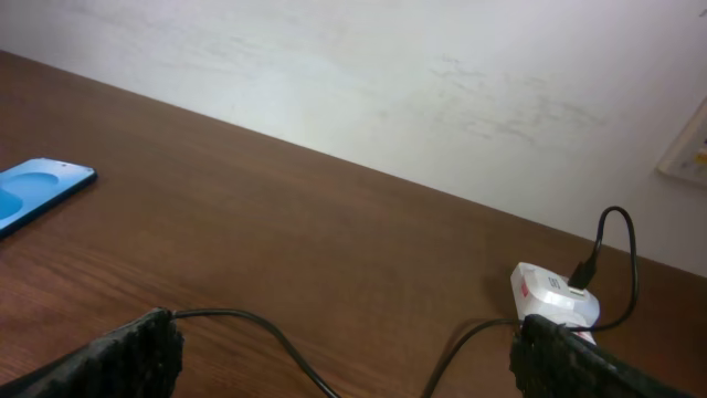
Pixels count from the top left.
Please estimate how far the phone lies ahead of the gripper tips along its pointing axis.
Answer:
Roughly 27.7cm.
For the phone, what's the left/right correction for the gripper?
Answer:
Left: 33.0cm.
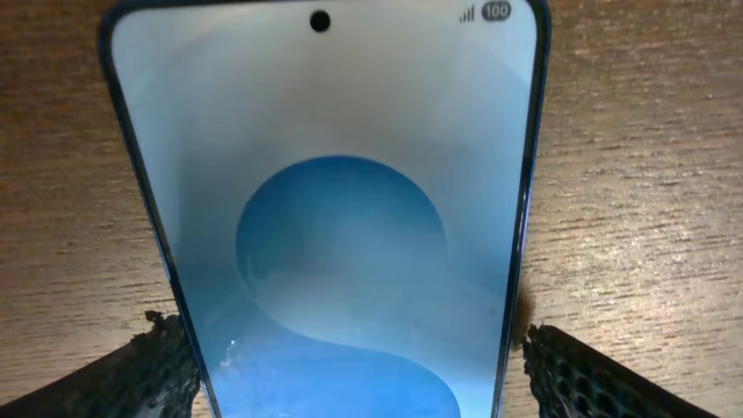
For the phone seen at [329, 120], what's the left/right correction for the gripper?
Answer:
Left: 0.7cm.
